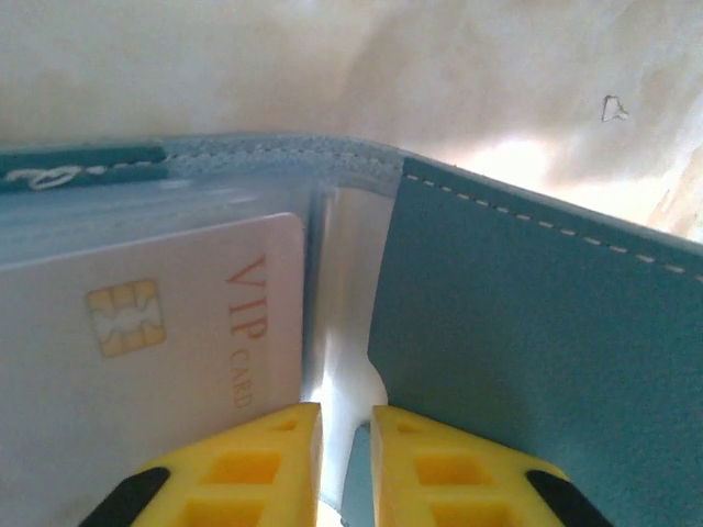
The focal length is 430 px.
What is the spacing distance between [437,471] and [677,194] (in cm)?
17.7

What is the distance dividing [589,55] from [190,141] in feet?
0.330

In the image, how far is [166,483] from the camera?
0.062m

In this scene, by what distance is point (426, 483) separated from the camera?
0.072 metres

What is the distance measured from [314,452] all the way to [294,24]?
0.238 feet

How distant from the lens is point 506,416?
7.0cm

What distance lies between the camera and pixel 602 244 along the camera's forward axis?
5.5 cm

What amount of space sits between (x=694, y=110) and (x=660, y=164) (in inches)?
0.79

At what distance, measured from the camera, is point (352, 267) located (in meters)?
0.081

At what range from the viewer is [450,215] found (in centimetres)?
6.6

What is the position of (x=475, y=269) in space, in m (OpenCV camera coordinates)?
(0.020, 0.000, 0.066)

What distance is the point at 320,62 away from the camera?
0.071 metres

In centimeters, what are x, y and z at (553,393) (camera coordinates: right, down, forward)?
(3.1, 1.9, 6.5)

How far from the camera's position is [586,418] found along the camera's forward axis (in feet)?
0.206

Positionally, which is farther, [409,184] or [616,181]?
[616,181]

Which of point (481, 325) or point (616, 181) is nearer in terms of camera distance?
point (481, 325)

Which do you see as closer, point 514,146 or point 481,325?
point 481,325

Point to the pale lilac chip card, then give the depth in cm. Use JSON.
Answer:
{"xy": [155, 351], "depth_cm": 6.4}
